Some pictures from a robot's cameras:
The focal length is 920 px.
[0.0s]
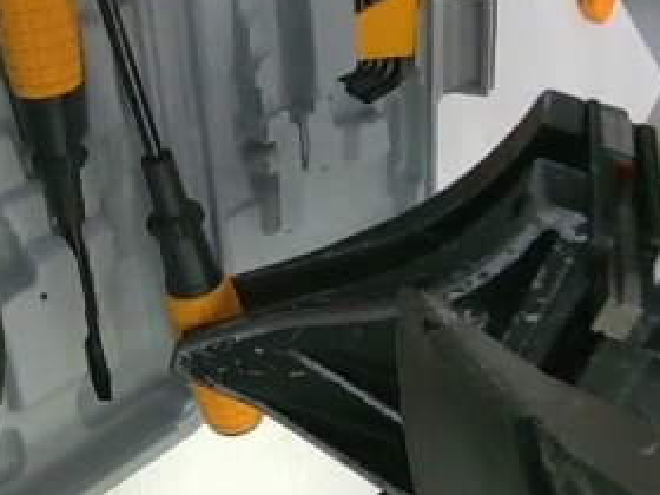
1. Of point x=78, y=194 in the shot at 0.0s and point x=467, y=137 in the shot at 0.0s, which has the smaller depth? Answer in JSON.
{"value": "point x=78, y=194 in the shot at 0.0s"}
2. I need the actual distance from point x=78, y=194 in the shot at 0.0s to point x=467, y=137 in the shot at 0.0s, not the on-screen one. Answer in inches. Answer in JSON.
{"value_in": 8.9}
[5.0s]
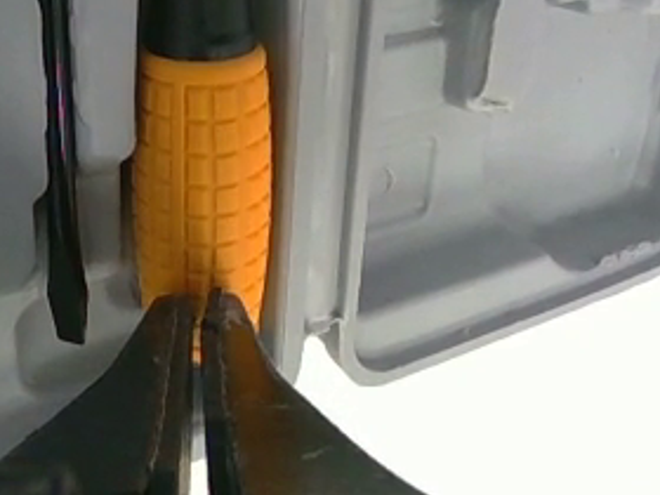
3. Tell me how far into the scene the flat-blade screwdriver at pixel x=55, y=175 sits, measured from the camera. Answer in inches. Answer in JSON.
{"value_in": 5.5}
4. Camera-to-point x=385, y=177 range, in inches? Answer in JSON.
{"value_in": 7.3}
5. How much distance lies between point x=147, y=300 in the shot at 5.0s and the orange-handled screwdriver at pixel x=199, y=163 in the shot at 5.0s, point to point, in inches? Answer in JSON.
{"value_in": 1.1}
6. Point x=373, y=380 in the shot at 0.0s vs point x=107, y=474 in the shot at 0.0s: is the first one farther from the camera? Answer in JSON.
{"value": false}
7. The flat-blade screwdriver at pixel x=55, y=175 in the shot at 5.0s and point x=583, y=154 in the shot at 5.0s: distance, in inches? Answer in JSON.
{"value_in": 5.0}
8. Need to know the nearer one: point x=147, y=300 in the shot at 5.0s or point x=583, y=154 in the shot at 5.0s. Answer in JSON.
{"value": "point x=147, y=300 in the shot at 5.0s"}
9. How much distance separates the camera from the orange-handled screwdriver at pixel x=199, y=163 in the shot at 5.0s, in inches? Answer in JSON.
{"value_in": 5.8}
